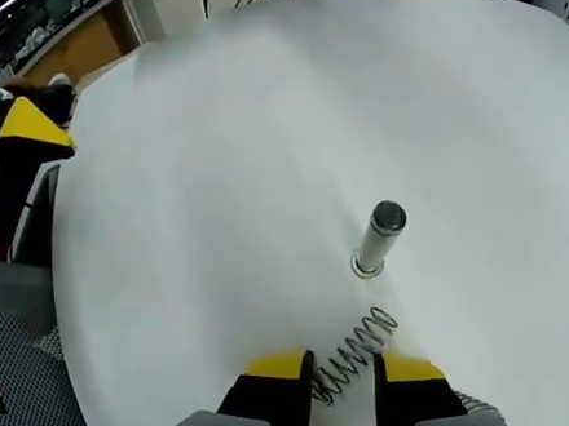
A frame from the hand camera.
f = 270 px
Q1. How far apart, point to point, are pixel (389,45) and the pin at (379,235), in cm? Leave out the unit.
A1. 22.8

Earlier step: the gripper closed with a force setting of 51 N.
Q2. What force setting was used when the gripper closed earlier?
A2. 51 N

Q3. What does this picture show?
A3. A gripper with black and yellow fingers is over a white table, with a coiled spring near its fingertips and a metal cylinder just beyond.

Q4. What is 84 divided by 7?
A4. 12

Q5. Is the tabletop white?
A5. Yes, it's white.

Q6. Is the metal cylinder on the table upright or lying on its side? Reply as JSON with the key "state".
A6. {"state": "upright"}

